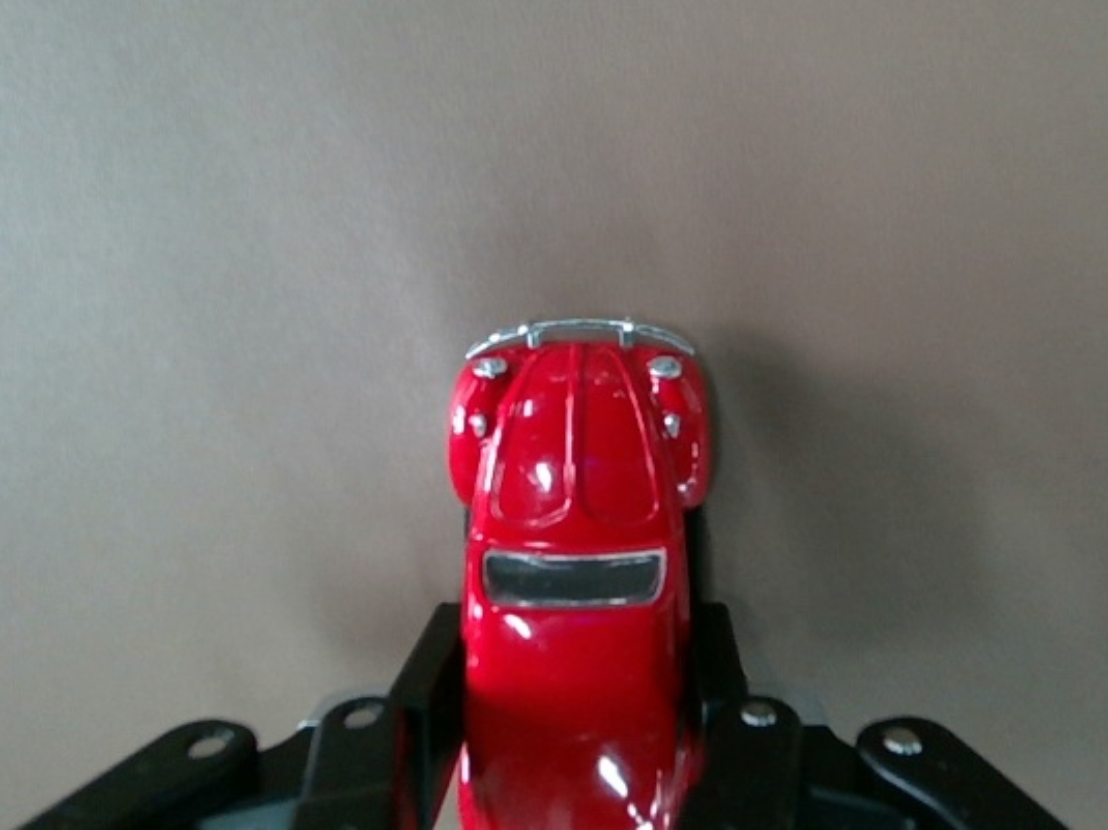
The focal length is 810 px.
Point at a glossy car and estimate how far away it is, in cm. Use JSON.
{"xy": [578, 435], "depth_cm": 13.4}
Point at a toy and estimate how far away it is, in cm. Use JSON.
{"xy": [585, 686], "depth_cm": 12.6}
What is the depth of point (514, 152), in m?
0.160
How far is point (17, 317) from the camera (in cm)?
16.3
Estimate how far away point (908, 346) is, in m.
0.161
